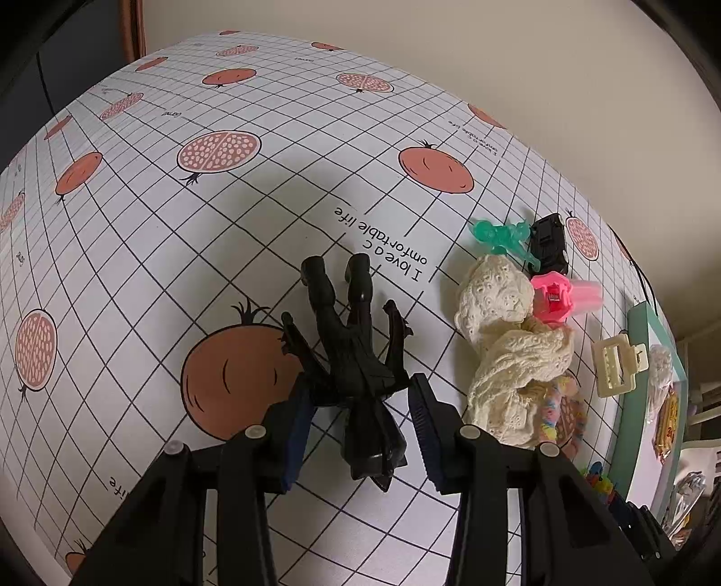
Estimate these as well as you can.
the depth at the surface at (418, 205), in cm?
Estimated at 18.6 cm.

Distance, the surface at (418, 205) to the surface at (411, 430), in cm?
It's about 14.8 cm.

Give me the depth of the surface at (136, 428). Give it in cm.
Close to 9.9 cm.

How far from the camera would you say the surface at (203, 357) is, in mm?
It's roughly 122 mm from the lens.

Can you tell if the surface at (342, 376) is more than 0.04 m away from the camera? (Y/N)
Y.

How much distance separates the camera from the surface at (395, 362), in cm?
It's 11.8 cm away.

